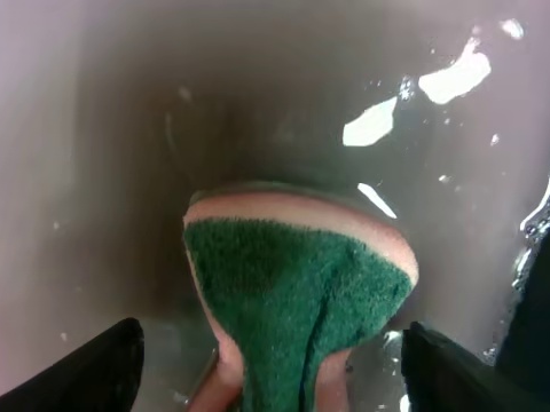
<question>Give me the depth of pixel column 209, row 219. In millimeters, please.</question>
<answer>about 77mm</answer>
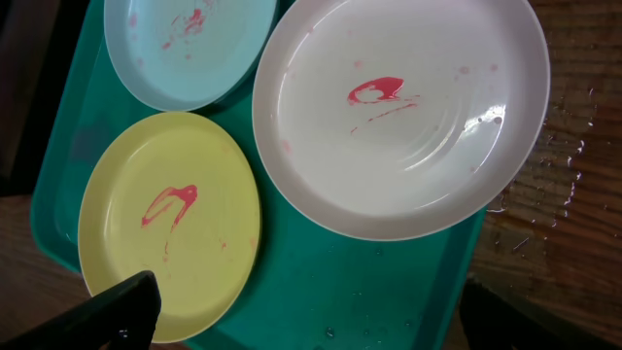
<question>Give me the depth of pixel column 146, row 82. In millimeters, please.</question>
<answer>about 298mm</answer>
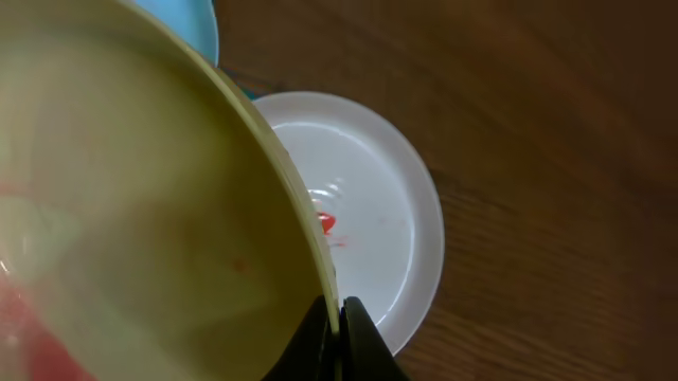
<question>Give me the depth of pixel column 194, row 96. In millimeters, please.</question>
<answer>about 100mm</answer>
